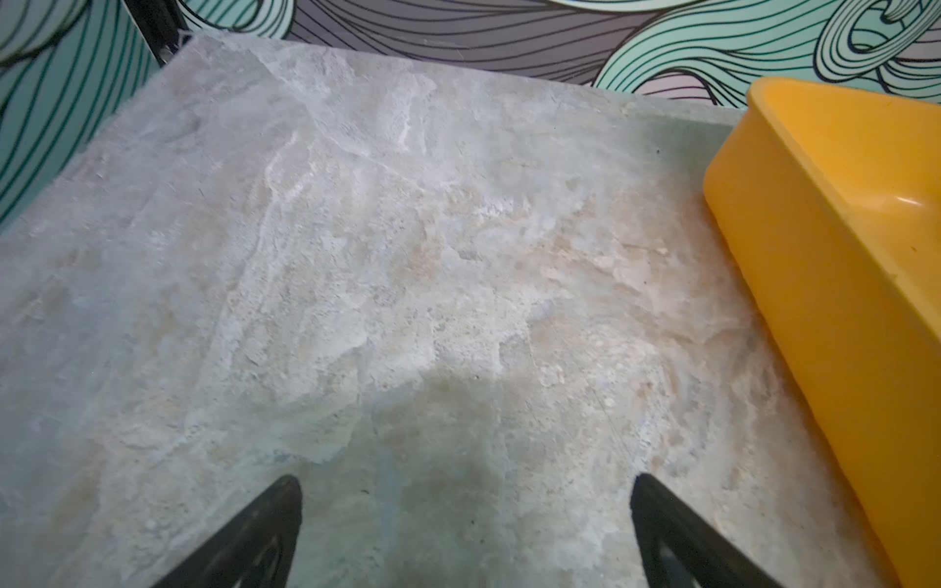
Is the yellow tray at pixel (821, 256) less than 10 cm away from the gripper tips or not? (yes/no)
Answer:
No
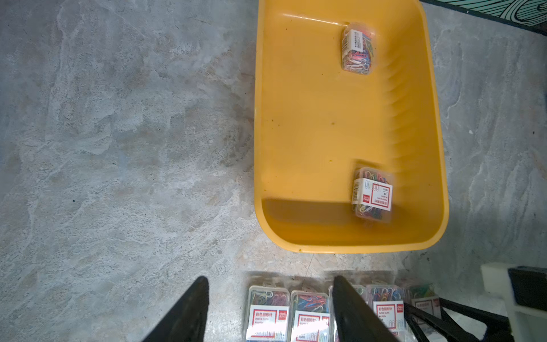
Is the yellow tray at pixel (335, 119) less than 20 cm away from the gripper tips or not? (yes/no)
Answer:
No
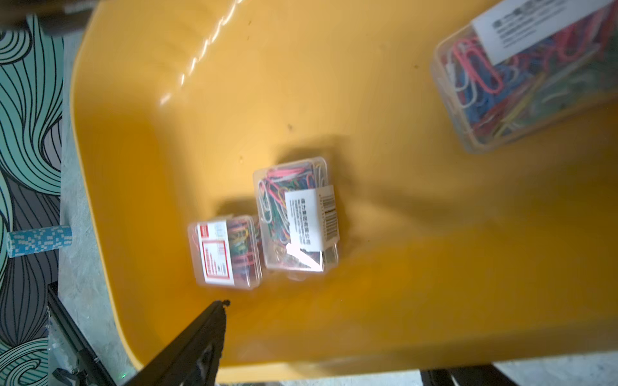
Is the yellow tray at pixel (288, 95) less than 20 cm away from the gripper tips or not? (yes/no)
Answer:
Yes
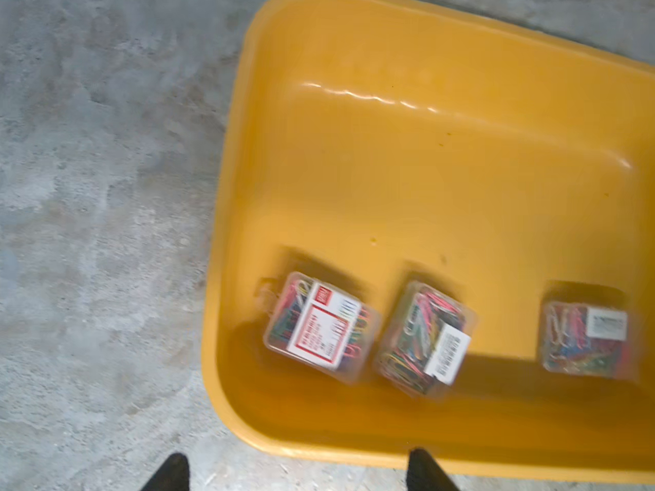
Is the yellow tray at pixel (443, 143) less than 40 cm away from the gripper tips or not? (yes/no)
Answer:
Yes
